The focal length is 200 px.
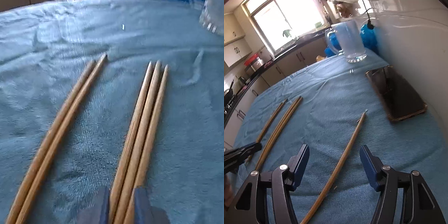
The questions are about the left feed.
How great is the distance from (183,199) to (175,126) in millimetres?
68

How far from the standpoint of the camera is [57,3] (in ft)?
1.156

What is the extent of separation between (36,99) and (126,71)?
0.333ft

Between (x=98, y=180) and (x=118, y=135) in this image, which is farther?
(x=118, y=135)

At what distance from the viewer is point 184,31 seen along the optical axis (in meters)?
0.306

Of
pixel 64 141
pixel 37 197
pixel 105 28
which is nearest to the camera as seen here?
pixel 37 197

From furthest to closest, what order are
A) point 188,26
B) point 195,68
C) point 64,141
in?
1. point 188,26
2. point 195,68
3. point 64,141

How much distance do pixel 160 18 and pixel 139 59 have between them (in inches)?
5.80

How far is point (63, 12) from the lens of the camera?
0.321 metres

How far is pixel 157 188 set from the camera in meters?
0.141

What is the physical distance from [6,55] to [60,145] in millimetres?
165

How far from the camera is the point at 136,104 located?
0.189m

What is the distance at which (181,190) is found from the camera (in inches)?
5.52

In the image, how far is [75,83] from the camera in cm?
20.6

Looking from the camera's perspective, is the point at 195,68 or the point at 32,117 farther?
the point at 195,68

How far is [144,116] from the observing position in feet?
0.584

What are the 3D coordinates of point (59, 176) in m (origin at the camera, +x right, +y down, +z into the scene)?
(-0.040, 0.048, 0.142)

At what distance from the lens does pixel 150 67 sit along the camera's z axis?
0.224 m

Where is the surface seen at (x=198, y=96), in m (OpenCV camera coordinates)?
(0.094, -0.019, 0.207)

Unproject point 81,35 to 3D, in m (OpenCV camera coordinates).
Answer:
(-0.043, -0.108, 0.268)

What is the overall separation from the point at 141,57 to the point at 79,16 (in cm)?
14.8

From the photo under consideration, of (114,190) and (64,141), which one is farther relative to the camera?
(64,141)

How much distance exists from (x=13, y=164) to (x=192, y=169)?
0.148 metres
